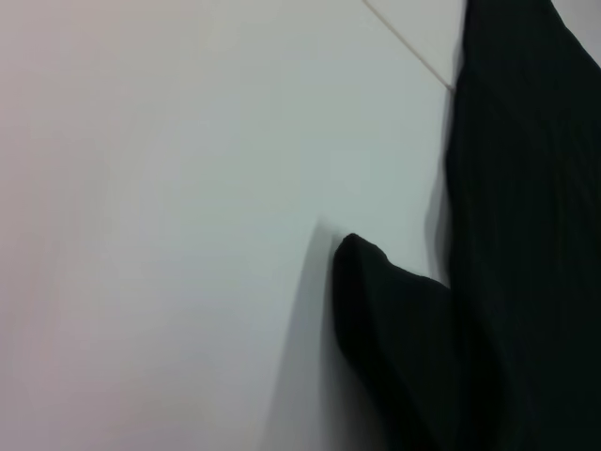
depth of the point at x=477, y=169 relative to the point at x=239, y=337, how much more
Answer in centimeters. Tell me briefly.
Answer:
That's about 14.7 cm.
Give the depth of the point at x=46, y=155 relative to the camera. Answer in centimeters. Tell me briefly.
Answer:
That's 16.2 cm.
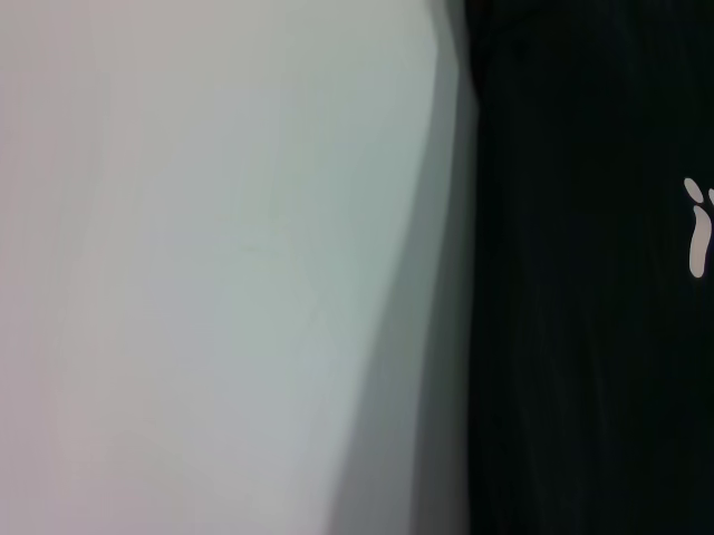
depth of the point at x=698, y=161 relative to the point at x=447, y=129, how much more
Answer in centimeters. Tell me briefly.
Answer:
That's about 8.2 cm.
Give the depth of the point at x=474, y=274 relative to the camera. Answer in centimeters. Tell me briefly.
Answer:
That's 23.0 cm.
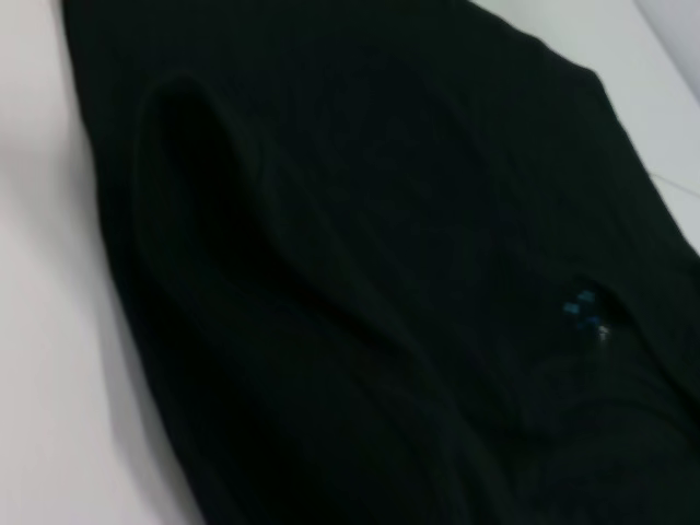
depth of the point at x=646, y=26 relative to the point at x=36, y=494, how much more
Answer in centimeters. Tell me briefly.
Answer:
That's about 74.7 cm.
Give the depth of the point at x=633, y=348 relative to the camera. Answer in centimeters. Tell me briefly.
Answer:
That's 38.1 cm.
